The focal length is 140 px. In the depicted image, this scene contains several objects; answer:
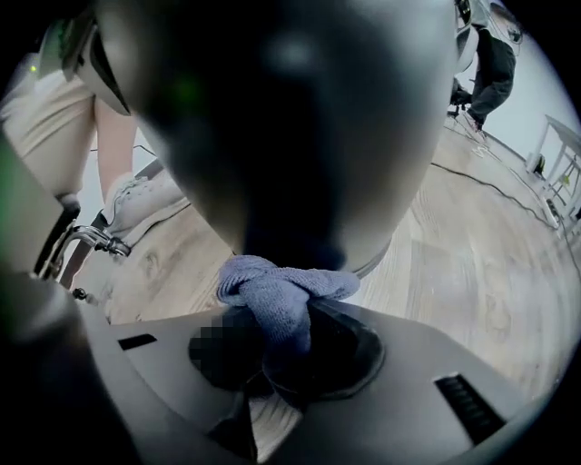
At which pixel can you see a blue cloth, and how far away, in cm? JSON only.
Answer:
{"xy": [277, 291], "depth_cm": 7.9}

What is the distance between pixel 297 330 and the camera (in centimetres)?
7.7

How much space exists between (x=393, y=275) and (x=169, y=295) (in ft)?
0.885

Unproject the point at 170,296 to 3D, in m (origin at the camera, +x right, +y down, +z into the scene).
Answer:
(-0.160, 0.089, 0.140)

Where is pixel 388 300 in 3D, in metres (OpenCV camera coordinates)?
(0.088, 0.062, 0.098)

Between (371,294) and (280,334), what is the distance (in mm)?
86

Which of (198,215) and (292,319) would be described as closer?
(292,319)

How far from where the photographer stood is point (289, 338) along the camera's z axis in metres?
0.073

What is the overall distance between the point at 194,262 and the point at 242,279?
137mm

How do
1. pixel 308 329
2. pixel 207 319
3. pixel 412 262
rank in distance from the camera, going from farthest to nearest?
pixel 412 262 → pixel 308 329 → pixel 207 319

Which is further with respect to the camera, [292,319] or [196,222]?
[196,222]

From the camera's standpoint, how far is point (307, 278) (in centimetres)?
8.7

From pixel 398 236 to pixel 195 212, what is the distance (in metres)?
0.340

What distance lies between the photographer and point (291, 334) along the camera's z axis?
74 mm

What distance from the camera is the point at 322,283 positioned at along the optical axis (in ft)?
0.289

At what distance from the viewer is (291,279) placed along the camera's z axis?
0.085m

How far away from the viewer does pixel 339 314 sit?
68mm

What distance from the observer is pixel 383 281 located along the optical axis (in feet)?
0.357
